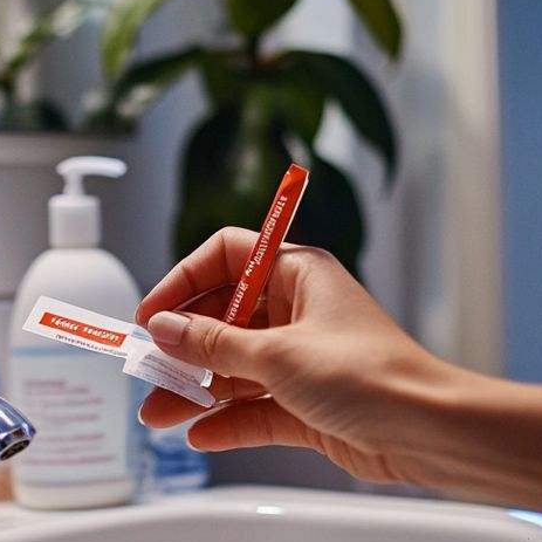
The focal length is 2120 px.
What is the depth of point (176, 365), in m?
1.000
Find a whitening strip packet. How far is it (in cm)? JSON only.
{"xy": [119, 347], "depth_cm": 101.1}
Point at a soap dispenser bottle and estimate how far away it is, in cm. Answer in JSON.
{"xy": [70, 375], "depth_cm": 116.8}
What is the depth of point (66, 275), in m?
1.175
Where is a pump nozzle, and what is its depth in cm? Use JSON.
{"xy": [77, 203], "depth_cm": 118.9}
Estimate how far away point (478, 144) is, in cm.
138.3
